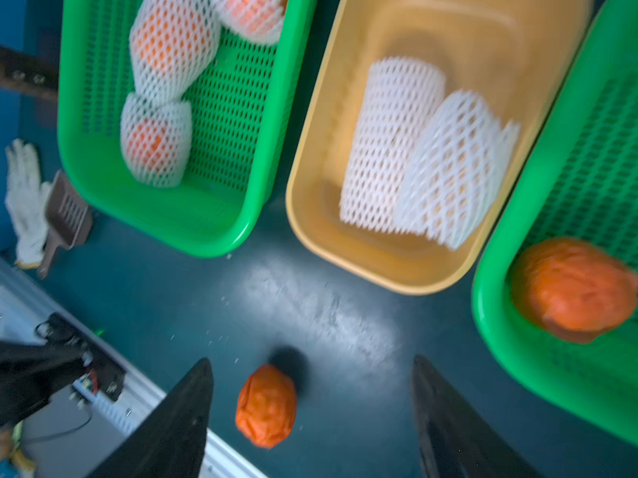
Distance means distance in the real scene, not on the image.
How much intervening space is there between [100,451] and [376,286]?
2.090ft

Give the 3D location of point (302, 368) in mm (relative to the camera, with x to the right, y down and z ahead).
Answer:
(-22, 154, 352)

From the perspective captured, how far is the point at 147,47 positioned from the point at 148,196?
144mm

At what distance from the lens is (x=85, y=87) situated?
279mm

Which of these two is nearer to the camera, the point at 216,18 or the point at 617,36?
the point at 617,36

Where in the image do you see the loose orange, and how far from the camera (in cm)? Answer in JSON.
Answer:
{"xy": [265, 404], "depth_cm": 30.3}

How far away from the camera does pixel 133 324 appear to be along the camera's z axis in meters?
0.442

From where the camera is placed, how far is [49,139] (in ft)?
1.464

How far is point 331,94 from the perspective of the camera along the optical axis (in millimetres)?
241

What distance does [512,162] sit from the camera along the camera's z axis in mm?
192

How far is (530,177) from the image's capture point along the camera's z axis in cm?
16.9

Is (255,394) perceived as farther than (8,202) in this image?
No

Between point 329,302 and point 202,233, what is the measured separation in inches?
6.41

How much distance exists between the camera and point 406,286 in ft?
0.753

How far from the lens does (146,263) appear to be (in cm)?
41.2

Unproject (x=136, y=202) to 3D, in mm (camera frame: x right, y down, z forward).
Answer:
(-204, -38, 288)

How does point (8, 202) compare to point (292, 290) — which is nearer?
point (292, 290)

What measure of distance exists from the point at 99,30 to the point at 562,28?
42.6cm
